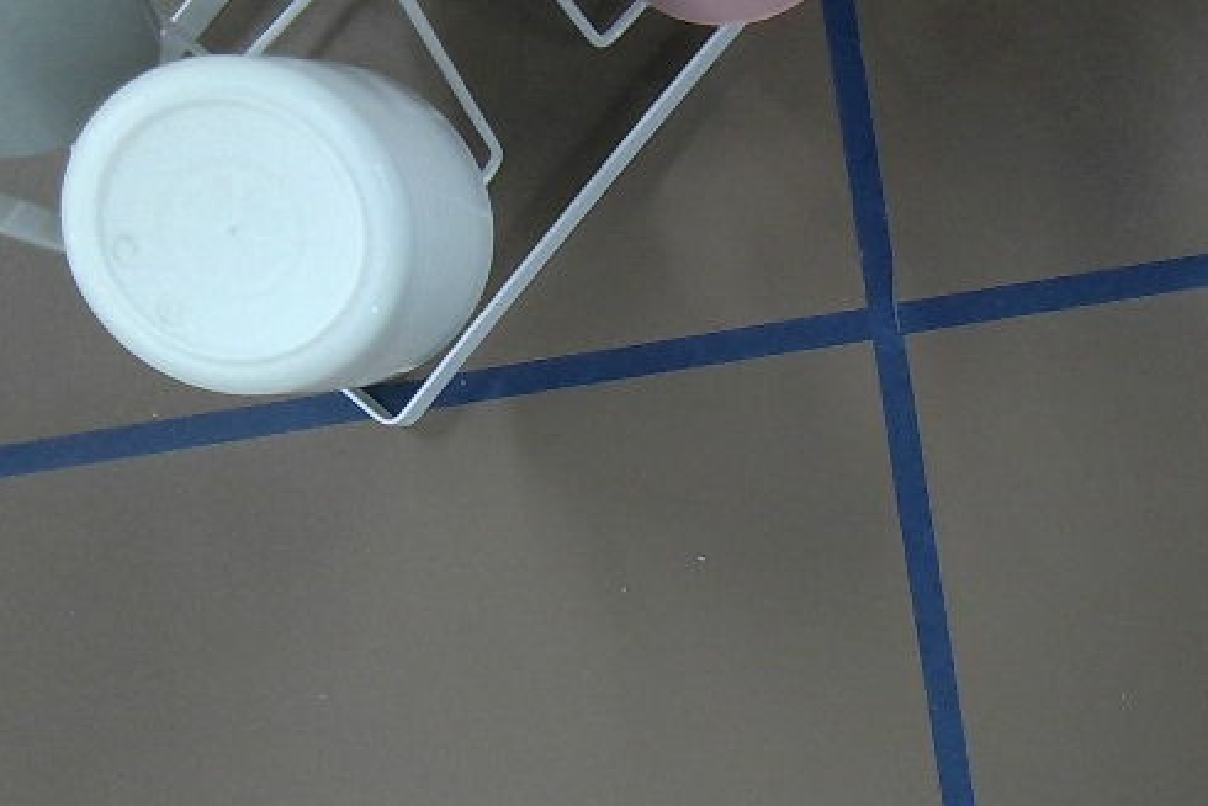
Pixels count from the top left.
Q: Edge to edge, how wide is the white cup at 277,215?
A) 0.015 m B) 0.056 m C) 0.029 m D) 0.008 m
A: B
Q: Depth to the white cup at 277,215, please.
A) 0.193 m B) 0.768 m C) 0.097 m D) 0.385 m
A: A
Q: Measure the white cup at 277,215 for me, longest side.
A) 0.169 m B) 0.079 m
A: B
